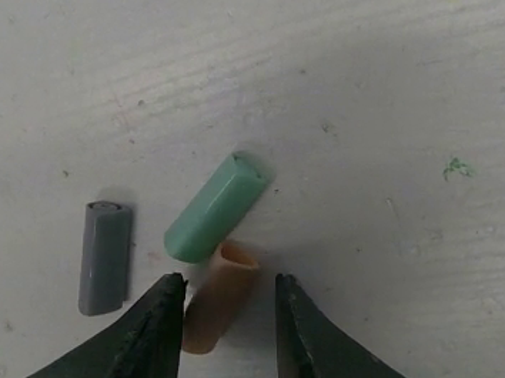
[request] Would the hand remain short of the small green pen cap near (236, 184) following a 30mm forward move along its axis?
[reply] No
